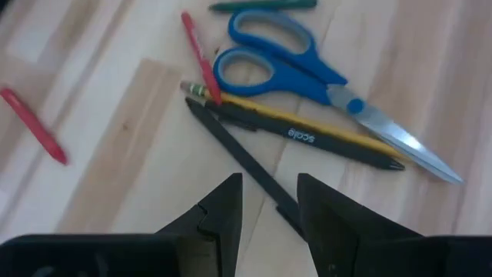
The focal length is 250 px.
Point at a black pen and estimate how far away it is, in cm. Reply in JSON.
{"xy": [234, 115], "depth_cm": 18.3}
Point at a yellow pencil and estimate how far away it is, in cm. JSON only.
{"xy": [195, 88], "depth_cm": 19.1}
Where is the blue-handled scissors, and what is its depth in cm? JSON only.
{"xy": [303, 76], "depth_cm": 18.2}
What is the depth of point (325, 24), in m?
0.20
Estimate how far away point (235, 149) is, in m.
0.18
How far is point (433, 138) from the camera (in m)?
0.17
